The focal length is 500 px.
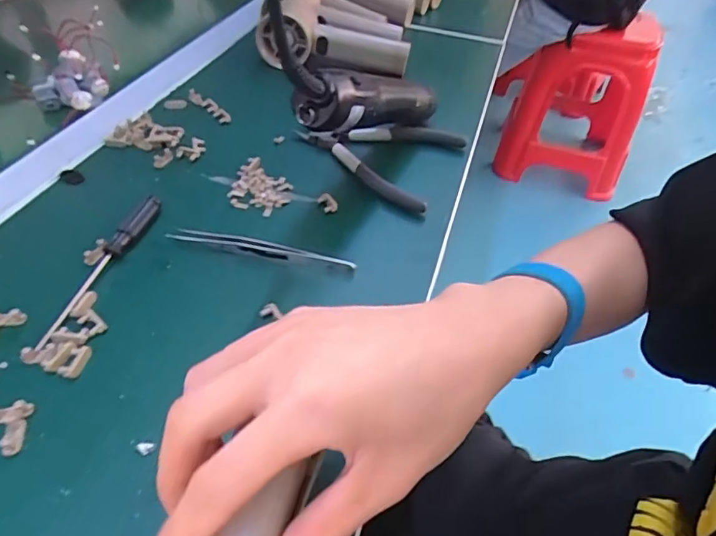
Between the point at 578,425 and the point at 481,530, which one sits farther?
the point at 578,425

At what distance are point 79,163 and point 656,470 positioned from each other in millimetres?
498

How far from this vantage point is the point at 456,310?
0.709ft

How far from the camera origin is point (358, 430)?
171 millimetres

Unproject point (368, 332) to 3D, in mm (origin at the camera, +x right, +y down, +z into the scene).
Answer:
(4, 25, 191)

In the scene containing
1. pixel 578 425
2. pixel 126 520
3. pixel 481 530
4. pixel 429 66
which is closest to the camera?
pixel 126 520

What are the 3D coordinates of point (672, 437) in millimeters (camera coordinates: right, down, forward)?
(259, 140, 410)

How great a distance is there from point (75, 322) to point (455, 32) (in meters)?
0.554

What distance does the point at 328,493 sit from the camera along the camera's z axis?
183 mm

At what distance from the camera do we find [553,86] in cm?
149.4

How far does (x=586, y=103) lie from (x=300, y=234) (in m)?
1.746

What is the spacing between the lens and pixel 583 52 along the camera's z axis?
1399 mm

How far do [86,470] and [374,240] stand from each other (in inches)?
9.00

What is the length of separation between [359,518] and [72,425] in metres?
0.162

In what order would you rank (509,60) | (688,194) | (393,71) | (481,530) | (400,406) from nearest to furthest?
(400,406) → (688,194) → (481,530) → (393,71) → (509,60)

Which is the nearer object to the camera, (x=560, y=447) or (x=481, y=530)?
(x=481, y=530)

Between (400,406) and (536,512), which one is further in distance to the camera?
(536,512)

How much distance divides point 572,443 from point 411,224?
248 mm

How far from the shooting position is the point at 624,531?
12.70 inches

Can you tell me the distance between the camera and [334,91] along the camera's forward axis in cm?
30.6

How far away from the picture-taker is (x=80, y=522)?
0.735 feet

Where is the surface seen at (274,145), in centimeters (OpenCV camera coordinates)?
(-7.4, -10.9, 44.0)

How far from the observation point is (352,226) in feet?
1.223
